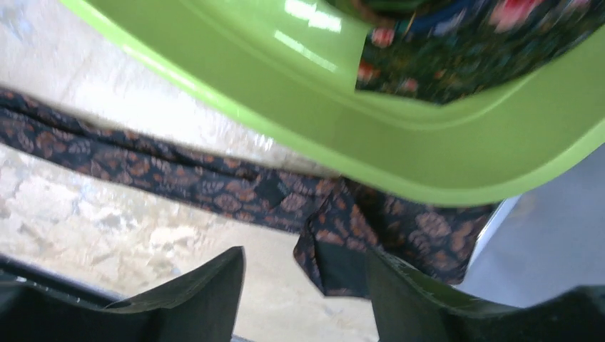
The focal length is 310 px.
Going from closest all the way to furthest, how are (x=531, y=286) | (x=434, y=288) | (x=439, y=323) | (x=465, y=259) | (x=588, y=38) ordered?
(x=439, y=323), (x=434, y=288), (x=588, y=38), (x=465, y=259), (x=531, y=286)

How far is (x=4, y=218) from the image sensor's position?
0.999 feet

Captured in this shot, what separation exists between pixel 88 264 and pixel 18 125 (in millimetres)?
150

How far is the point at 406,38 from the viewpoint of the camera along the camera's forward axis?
0.457 ft

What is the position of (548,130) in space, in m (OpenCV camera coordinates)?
(0.109, -0.020, 0.139)

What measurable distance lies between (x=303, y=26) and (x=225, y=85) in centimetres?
7.9

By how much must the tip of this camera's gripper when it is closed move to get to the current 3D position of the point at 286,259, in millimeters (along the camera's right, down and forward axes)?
(-17, 39, 127)

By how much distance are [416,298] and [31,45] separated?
0.303 m

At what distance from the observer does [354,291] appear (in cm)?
23.0

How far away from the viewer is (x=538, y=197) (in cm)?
23.5

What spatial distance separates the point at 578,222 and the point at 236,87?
26.0 cm

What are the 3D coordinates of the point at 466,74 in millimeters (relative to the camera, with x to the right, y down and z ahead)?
(84, -53, 164)

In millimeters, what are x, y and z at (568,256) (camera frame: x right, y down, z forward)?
(204, 64, 240)

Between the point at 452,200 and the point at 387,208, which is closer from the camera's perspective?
the point at 452,200

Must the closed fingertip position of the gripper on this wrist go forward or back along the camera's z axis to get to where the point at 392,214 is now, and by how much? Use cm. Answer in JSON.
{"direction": "forward", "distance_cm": 7.3}

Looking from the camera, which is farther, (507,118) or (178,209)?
(178,209)

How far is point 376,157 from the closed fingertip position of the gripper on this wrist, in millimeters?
59

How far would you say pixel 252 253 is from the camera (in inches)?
10.88

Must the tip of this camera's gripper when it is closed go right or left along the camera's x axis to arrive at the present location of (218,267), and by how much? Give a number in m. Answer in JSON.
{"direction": "left", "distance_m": 0.028}

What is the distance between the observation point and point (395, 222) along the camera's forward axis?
22.1cm

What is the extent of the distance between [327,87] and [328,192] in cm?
7.3

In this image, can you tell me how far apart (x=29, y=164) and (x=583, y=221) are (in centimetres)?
45.6

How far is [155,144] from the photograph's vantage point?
24.2 centimetres

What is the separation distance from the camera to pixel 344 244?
0.707 feet

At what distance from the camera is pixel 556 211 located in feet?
0.756

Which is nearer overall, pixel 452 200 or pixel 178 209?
pixel 452 200

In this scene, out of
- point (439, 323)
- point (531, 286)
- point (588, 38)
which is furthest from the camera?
point (531, 286)
